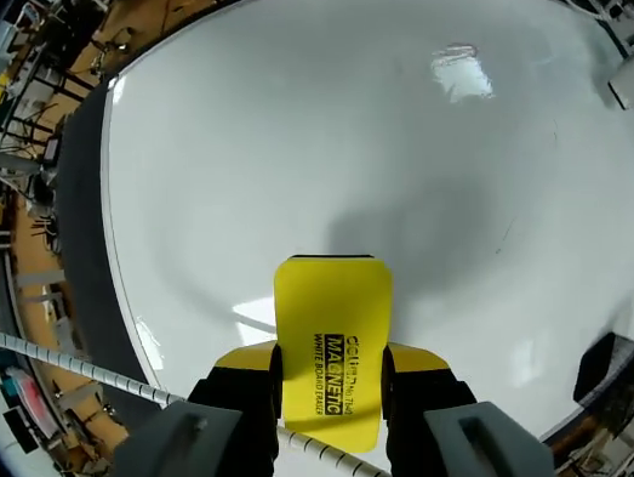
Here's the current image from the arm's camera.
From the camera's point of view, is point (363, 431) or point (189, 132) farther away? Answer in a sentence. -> Out of point (189, 132) and point (363, 431), the one further from the camera is point (189, 132).
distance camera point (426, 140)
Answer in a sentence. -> The camera is separated from point (426, 140) by 16.2 centimetres.
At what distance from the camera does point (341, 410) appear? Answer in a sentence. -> The scene depth at point (341, 410) is 9.2 centimetres.
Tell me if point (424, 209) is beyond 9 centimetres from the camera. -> Yep.
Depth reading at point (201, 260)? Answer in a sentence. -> The depth of point (201, 260) is 18.5 centimetres.
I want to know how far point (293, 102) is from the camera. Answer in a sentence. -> The camera sees point (293, 102) at a depth of 17.5 centimetres.
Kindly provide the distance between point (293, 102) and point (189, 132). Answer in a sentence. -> Taking depth into account, point (293, 102) and point (189, 132) are 9.4 centimetres apart.
